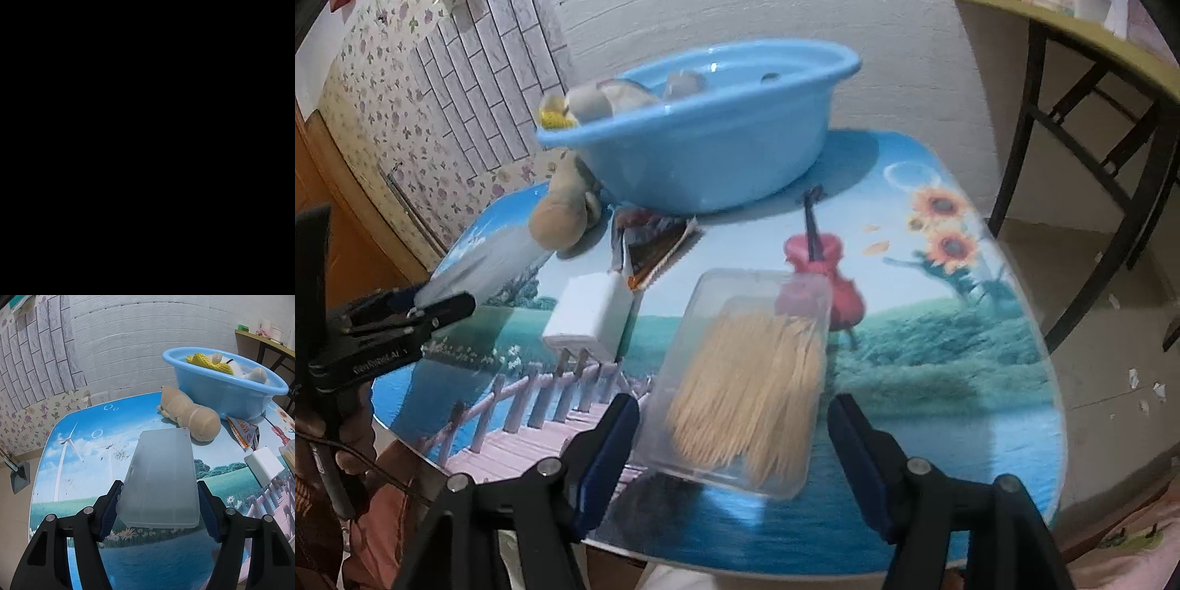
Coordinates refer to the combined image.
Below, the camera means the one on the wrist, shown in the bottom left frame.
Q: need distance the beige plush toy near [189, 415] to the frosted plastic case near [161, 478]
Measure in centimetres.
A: ~10.2 cm
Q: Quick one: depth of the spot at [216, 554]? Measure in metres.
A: ~0.088 m
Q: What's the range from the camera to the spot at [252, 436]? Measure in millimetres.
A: ~157 mm
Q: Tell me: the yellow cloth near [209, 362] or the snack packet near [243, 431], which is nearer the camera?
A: the yellow cloth
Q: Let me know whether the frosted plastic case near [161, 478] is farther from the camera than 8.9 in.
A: nope
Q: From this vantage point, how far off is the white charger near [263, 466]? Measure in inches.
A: ~4.8 in
